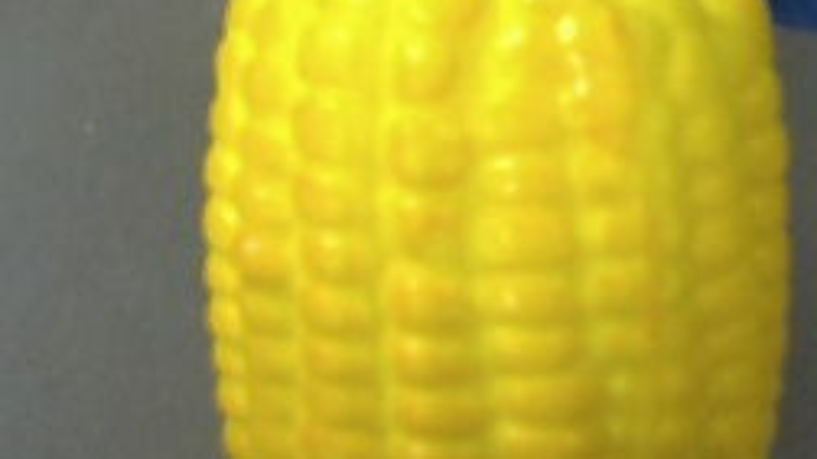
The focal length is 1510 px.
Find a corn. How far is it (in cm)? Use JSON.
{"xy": [496, 271], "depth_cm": 11.4}
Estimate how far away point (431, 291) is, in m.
0.115
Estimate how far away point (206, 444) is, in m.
0.185
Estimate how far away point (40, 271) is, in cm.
18.1
